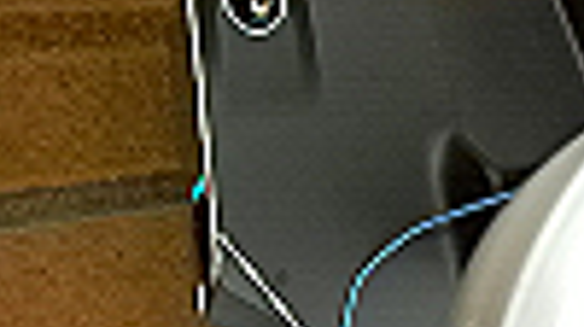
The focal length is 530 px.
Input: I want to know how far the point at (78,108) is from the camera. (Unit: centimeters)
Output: 70.7
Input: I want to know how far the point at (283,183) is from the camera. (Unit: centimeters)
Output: 43.0
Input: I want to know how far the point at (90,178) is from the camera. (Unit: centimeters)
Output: 70.2
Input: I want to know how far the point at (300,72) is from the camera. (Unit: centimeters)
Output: 45.6
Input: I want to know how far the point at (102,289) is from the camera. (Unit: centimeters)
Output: 69.2
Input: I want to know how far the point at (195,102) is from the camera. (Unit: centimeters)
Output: 44.3
